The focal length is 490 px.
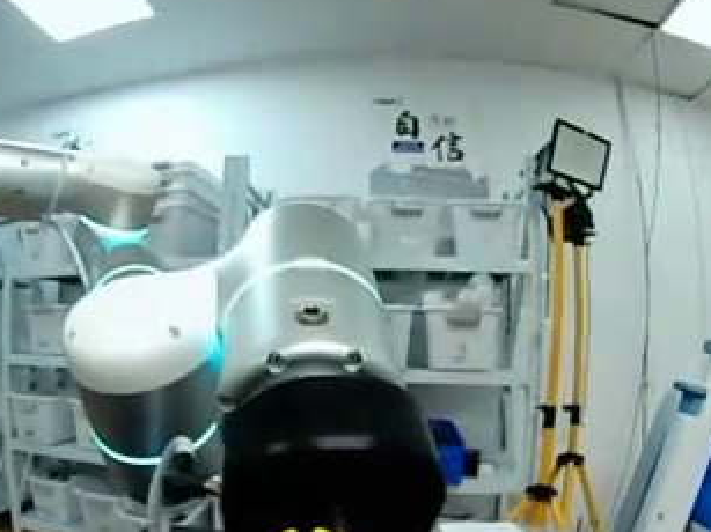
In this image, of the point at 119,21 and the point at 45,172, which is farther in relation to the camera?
the point at 119,21

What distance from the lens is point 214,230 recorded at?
2153 millimetres

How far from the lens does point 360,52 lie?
8.388 ft

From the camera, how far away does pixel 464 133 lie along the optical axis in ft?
8.105

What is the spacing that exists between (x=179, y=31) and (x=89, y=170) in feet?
6.978

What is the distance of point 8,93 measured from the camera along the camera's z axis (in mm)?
2488

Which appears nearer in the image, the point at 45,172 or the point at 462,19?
the point at 45,172

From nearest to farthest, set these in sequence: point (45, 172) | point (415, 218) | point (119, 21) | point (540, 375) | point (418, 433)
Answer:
1. point (418, 433)
2. point (45, 172)
3. point (540, 375)
4. point (415, 218)
5. point (119, 21)

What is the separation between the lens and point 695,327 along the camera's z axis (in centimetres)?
224.5

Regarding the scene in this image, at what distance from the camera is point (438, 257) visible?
1.873 meters

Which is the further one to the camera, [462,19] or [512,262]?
[462,19]

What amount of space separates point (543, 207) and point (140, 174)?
1562 mm

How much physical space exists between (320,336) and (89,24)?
254.6 centimetres

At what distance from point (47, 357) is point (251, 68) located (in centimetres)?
188.2

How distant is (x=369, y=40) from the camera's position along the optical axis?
2.434 metres

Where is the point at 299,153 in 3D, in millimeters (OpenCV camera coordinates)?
(-277, -590, 2494)

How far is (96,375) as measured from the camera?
9.73 inches

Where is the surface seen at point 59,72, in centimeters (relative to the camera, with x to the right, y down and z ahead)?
(-173.4, -127.8, 243.0)

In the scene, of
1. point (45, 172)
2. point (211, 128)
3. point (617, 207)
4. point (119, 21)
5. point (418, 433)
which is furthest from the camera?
point (211, 128)

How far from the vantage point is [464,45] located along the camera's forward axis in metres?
2.426

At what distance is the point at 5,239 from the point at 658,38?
3.497m

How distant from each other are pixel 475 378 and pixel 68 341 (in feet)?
5.313

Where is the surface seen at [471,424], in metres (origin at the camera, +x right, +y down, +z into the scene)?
(0.564, 0.735, 2.198)
